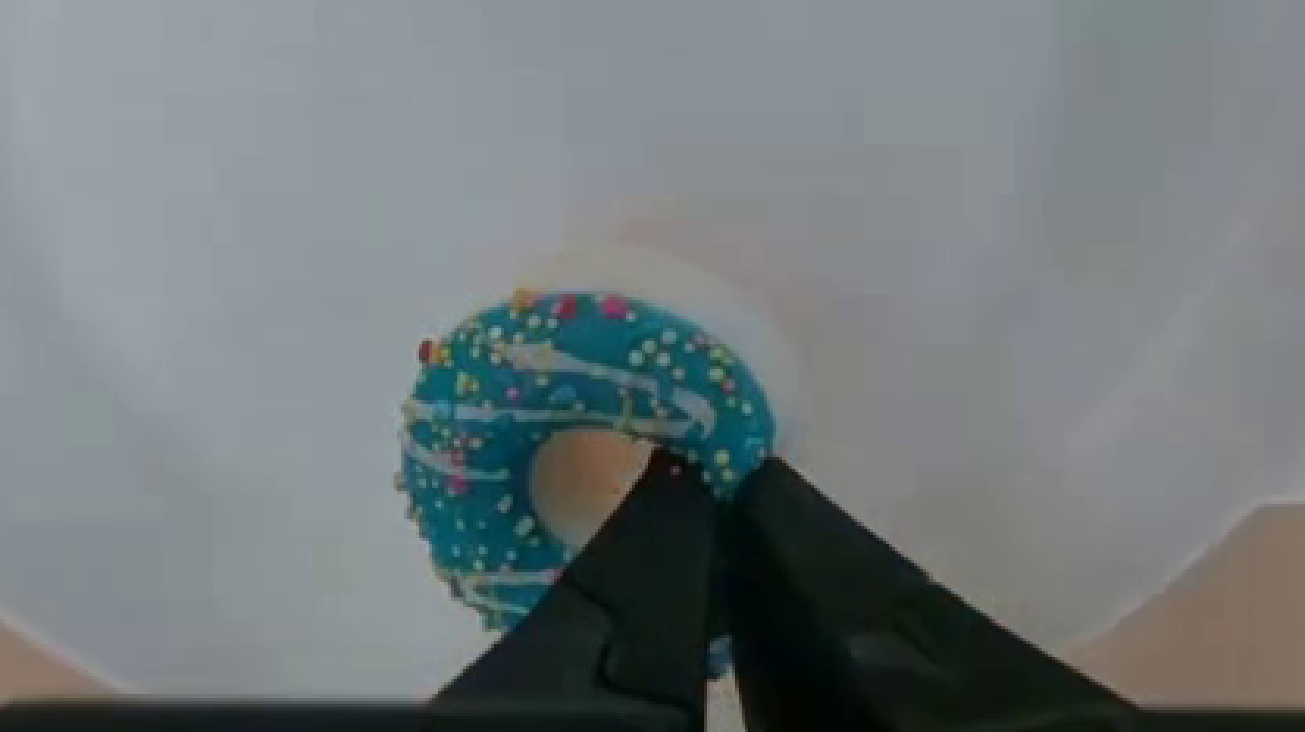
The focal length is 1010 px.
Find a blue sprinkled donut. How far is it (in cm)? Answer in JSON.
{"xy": [561, 361], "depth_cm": 10.5}
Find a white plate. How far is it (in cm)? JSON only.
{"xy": [129, 89], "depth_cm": 12.0}
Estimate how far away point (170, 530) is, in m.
0.122
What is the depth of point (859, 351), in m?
0.126
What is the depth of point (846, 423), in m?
0.128
